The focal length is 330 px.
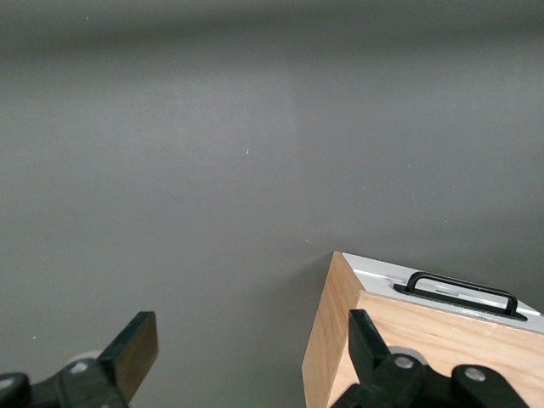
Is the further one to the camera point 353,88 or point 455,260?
point 455,260

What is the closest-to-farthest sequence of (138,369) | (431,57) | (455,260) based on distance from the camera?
1. (138,369)
2. (431,57)
3. (455,260)

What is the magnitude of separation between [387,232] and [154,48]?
0.55 meters

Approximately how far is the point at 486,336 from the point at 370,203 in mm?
278

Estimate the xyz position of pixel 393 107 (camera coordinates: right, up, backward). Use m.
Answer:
(0.217, 0.183, -0.600)

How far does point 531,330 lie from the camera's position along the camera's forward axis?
436 mm

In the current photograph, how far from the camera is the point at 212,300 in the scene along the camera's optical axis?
648 millimetres

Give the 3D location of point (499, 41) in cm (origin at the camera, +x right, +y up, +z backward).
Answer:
(40.2, 29.8, -58.5)

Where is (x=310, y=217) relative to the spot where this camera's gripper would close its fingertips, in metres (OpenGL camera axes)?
(0.079, 0.044, -0.462)

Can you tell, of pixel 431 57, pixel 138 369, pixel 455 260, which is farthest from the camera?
pixel 455 260

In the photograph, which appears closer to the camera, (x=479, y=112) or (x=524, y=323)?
(x=524, y=323)

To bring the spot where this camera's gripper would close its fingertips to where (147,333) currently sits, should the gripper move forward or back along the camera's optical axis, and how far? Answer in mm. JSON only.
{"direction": "back", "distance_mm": 23}

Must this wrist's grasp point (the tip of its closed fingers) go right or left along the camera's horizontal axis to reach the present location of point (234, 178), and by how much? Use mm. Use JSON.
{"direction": "left", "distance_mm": 65}

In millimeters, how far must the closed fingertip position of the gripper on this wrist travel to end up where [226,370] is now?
576

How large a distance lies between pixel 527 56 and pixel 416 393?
720 millimetres

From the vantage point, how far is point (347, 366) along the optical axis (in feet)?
1.45

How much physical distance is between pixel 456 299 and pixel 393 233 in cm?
17.2

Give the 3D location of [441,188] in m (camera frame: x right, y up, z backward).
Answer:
(0.315, 0.037, -0.618)

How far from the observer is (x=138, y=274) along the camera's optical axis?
2.106 ft

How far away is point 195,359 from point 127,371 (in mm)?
605

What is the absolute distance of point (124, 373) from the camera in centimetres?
11.9

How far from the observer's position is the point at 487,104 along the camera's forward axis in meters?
0.60

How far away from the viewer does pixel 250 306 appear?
64.9 cm

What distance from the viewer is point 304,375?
0.63 metres

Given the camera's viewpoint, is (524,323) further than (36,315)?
No

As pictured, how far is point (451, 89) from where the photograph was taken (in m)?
0.59

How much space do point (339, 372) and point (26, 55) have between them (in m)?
0.75
